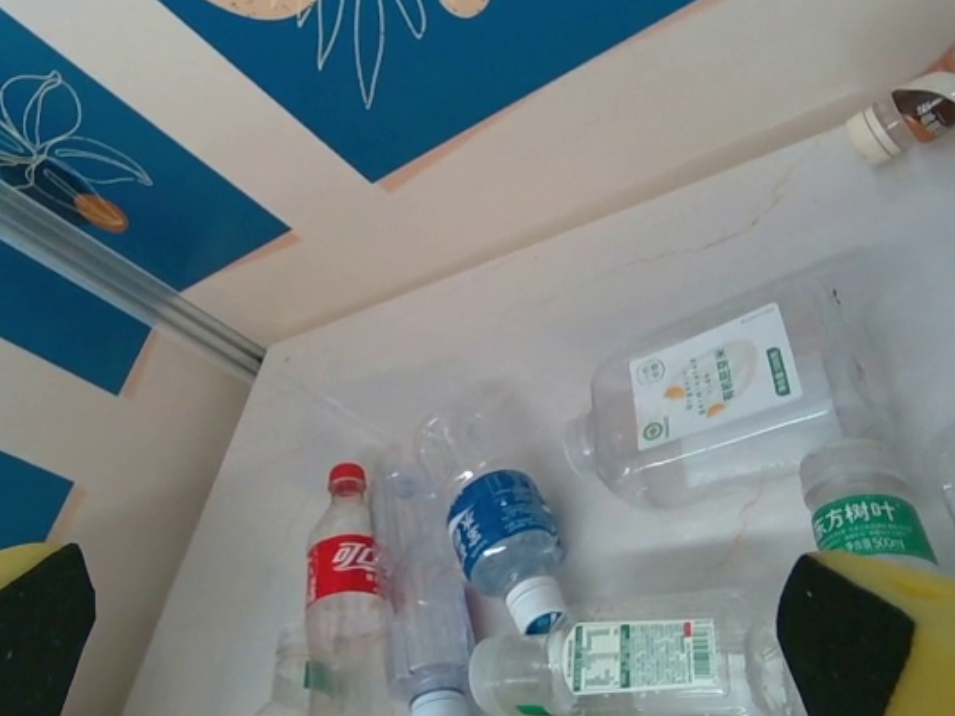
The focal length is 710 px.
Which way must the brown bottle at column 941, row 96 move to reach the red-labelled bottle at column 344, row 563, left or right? Left.
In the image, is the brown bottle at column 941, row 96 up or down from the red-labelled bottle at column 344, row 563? Up.
